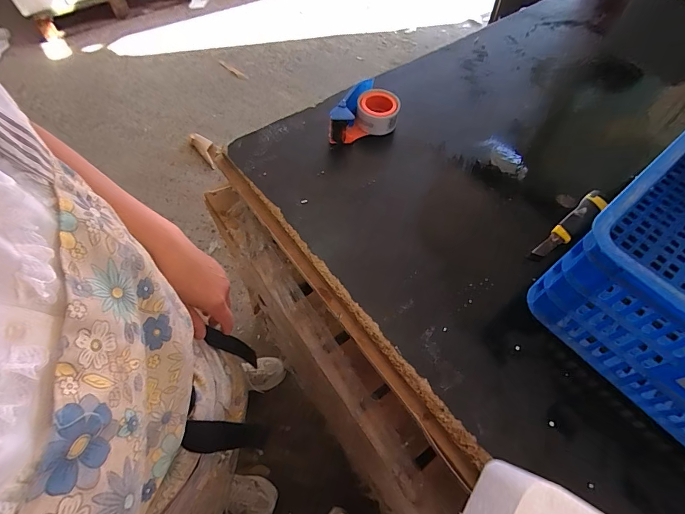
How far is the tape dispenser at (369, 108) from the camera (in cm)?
71.6
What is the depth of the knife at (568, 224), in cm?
59.9
